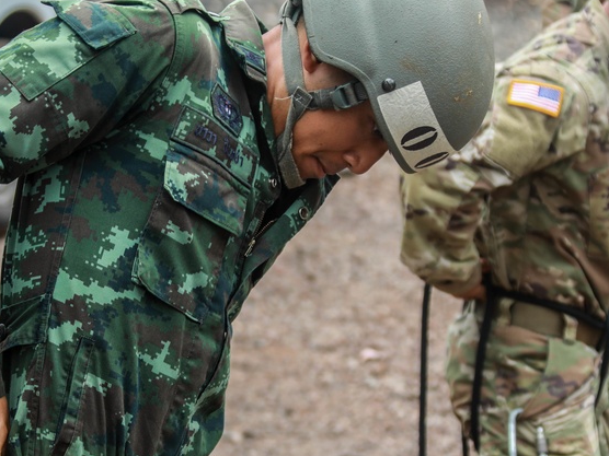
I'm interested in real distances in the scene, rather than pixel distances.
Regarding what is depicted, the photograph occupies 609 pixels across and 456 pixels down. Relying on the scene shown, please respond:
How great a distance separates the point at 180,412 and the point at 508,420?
1.49m

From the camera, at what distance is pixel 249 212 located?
2.29 meters

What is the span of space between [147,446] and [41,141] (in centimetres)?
57

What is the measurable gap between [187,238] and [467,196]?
4.50 feet

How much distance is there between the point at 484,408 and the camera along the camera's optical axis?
11.8 ft

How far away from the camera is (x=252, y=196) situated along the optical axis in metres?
2.27

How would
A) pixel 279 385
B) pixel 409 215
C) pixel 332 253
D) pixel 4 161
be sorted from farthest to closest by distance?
1. pixel 332 253
2. pixel 279 385
3. pixel 409 215
4. pixel 4 161

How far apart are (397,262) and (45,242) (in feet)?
20.3

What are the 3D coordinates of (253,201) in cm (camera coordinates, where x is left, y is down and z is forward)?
(9, -5, 228)

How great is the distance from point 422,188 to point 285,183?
114 centimetres

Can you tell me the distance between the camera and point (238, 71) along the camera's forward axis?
7.43 feet

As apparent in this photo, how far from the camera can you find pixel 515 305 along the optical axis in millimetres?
3605

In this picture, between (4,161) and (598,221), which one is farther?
(598,221)

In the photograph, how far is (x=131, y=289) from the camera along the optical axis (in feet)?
7.10

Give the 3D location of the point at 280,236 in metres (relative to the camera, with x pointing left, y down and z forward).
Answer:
(0.04, 0.02, 2.36)

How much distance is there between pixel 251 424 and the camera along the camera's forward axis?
583cm

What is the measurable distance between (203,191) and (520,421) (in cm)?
165

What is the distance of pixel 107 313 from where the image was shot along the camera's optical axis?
2.15 meters

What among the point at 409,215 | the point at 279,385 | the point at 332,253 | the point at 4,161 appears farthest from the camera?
the point at 332,253

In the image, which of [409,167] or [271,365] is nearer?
[409,167]

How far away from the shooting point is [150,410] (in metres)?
2.21

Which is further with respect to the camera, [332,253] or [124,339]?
[332,253]

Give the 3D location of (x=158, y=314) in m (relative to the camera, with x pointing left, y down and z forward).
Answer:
(0.25, 0.15, 2.19)
